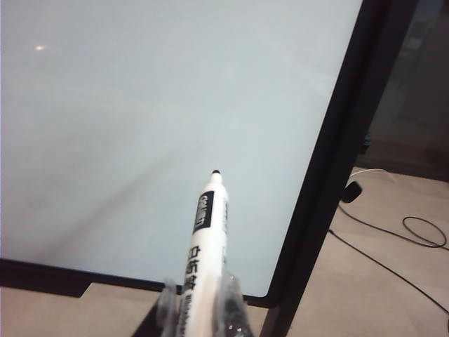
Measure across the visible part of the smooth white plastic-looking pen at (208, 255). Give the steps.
Physical span ≈ 1.4 cm
Edge pixels: (188, 252), (225, 258)
Span in the image = √((225 - 188)² + (258 - 252)²) = 37 px
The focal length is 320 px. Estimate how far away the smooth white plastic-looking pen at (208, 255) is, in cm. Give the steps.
Depth = focal length · physical span / span in the image = 320 · 1.4 / 37 = 12.1 cm
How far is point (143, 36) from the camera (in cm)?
25.9
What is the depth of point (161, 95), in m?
0.280
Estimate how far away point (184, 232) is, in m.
0.345
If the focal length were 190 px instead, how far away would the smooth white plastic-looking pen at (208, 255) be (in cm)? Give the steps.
Depth = focal length · physical span / span in the image = 190 · 1.4 / 37 = 7.2 cm
